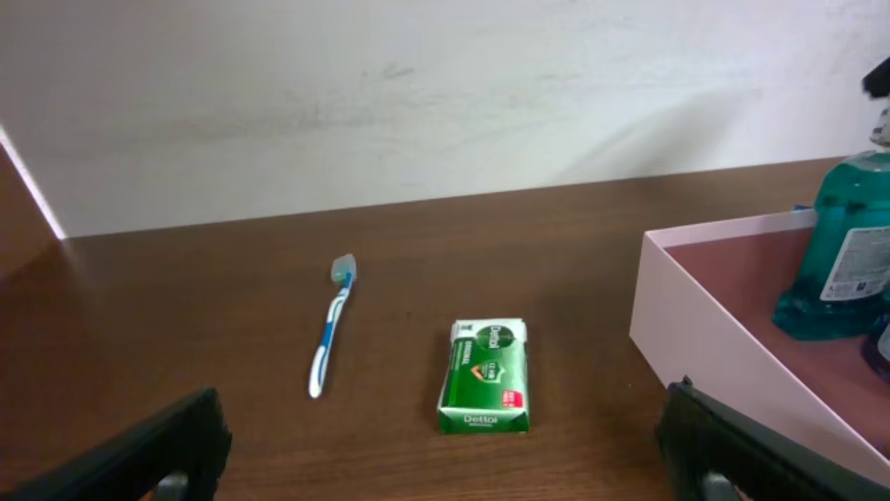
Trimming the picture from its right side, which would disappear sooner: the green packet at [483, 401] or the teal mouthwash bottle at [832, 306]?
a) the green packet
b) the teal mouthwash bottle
b
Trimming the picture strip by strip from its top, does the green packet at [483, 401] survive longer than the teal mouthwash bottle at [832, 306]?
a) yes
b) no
a
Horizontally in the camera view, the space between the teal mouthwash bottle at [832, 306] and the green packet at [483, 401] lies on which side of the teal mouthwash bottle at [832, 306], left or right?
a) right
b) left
b
